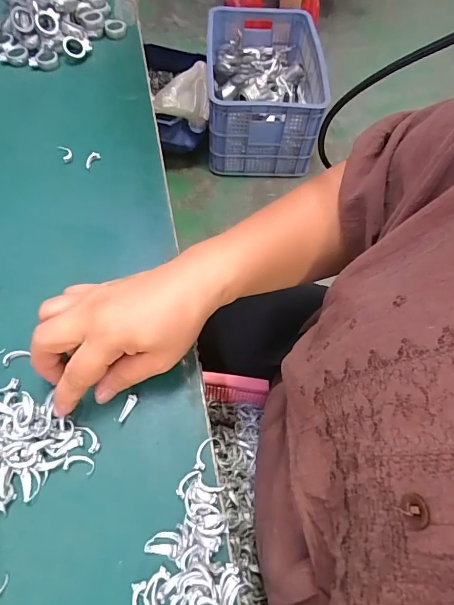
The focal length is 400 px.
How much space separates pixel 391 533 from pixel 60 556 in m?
0.20

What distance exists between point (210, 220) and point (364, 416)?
43.40 inches

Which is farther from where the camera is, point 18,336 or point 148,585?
point 18,336

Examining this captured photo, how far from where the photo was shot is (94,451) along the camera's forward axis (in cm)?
28.0

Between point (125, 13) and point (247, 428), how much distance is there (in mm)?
555

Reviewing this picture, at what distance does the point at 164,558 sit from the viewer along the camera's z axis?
25.4cm

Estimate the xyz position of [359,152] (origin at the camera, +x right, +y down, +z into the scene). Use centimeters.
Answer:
(10.6, -12.0, 31.0)

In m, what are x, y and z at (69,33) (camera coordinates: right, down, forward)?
(-0.185, -0.317, 0.452)

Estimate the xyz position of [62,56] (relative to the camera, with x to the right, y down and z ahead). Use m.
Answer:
(-0.196, -0.293, 0.458)

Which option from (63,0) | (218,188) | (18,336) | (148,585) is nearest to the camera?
(148,585)

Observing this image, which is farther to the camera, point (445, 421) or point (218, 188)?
point (218, 188)

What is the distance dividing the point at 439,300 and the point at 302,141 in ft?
3.81

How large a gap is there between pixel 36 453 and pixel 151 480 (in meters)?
0.08

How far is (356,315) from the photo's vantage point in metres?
0.23

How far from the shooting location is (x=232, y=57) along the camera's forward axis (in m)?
1.24

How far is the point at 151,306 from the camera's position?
260mm

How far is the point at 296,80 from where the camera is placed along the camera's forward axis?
132.6 centimetres

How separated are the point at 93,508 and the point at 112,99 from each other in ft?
1.34

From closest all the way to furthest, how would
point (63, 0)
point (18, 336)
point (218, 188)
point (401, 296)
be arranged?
point (401, 296)
point (18, 336)
point (63, 0)
point (218, 188)

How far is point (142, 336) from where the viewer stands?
0.838 ft

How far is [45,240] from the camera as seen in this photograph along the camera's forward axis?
0.36 m

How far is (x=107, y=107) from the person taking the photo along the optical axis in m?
0.44
